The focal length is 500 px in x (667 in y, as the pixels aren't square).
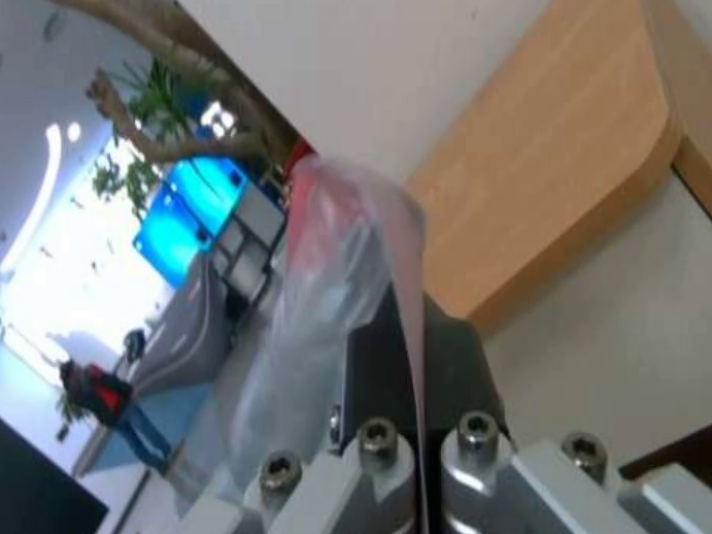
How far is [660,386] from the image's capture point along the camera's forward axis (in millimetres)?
346

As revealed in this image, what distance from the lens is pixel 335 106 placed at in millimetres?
715

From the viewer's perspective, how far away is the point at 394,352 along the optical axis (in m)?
0.112

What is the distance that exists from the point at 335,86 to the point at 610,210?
0.488 metres

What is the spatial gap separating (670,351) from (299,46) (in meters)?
0.532

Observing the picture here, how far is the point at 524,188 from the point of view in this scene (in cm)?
36.3

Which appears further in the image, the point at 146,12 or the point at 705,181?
the point at 146,12

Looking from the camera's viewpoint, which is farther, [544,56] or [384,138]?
[384,138]

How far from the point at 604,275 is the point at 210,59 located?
3.268 feet

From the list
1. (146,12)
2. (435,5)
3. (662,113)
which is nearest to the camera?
(662,113)

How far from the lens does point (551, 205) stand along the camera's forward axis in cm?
31.5

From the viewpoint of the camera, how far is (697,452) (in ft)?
1.840

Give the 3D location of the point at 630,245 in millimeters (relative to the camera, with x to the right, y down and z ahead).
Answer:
(163, -9, 294)

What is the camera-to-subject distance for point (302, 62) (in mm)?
697

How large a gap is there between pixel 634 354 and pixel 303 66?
0.514m

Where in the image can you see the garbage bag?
(336, 249)

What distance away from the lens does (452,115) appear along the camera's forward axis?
2.203 feet

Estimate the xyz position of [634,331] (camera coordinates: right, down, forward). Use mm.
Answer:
(184, 32, 328)
